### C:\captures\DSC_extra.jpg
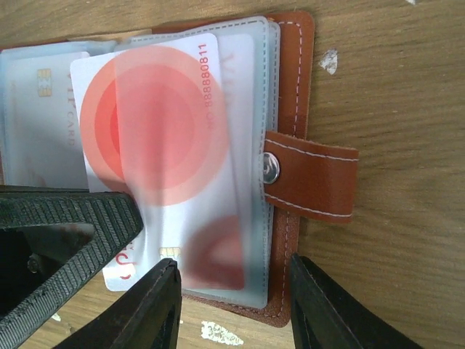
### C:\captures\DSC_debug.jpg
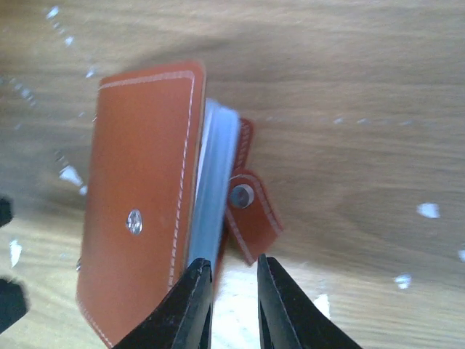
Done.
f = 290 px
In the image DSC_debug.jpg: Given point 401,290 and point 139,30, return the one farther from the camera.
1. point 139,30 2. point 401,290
1
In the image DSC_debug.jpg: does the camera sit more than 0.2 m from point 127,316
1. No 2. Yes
1
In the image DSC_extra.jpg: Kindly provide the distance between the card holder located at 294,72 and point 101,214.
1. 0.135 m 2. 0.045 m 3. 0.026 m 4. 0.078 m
4
